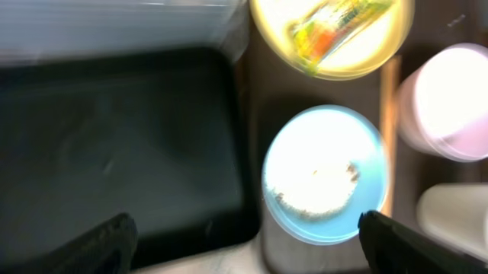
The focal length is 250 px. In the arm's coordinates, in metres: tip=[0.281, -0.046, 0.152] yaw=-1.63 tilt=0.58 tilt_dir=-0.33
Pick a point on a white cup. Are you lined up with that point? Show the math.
White cup: pixel (443, 97)
Spot straight below the gripper: (217, 186)
Offset right in the picture ≈ 0.276 m
Offset up in the picture ≈ 0.109 m
Picture right, in the arm's axes = (cos(yaw), sin(yaw)) = (cos(-1.63), sin(-1.63)) = (-0.059, -0.998)
Picture up, in the arm's axes = (-sin(yaw), cos(yaw)) = (0.998, -0.059)
Move = offset right × picture right + offset up × picture up = 0.276 × (-0.059, -0.998) + 0.109 × (0.998, -0.059) = (0.092, -0.282) m
Goal = tip + move = (0.281, -0.046) + (0.092, -0.282) = (0.373, -0.328) m
Length of the move = √(0.092² + (-0.282)²) = 0.297 m
Lined up (within 0.02 m)? 0.297 ≥ 0.02, so no
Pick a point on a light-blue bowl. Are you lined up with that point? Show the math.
Light-blue bowl: pixel (329, 132)
Spot straight below the gripper: (217, 186)
Offset right in the picture ≈ 0.122 m
Offset up in the picture ≈ 0.060 m
Picture right, in the arm's axes = (cos(yaw), sin(yaw)) = (cos(-1.63), sin(-1.63)) = (-0.059, -0.998)
Picture up, in the arm's axes = (-sin(yaw), cos(yaw)) = (0.998, -0.059)
Move = offset right × picture right + offset up × picture up = 0.122 × (-0.059, -0.998) + 0.060 × (0.998, -0.059) = (0.053, -0.125) m
Goal = tip + move = (0.281, -0.046) + (0.053, -0.125) = (0.334, -0.171) m
Length of the move = √(0.053² + (-0.125)²) = 0.136 m
Lined up (within 0.02 m)? 0.136 ≥ 0.02, so no
